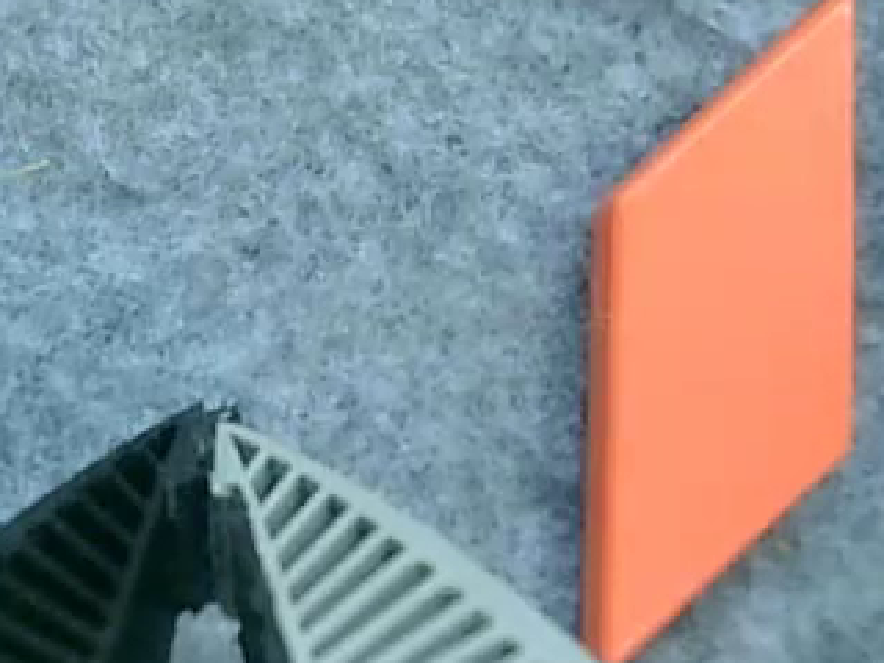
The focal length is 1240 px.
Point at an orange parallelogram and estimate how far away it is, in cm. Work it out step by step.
Position in the image: (719, 357)
Edges: (591, 324), (850, 332)
Apparent size = √((850 − 591)² + (332 − 324)²) = 259 px
True size ≈ 2.6 cm
Distance from the camera = focal length × true size / apparent size = 1240 × 2.6 / 259 = 12.4 cm
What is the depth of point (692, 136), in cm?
12.9
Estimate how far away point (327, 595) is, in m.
0.099
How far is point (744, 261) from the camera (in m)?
0.128
